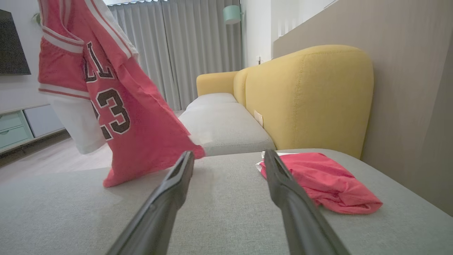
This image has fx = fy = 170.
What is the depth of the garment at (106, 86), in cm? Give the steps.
True size ≈ 16.3 cm
Endpoints: (60, 119), (139, 65)
Apparent size = √((139 − 60)² + (119 − 65)²) = 96 px
Distance = focal length × true size ÷ apparent size = 170 × 16.3 ÷ 96 = 28.9 cm
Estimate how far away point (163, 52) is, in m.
3.497
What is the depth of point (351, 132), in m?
0.636
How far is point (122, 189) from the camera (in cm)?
36.9
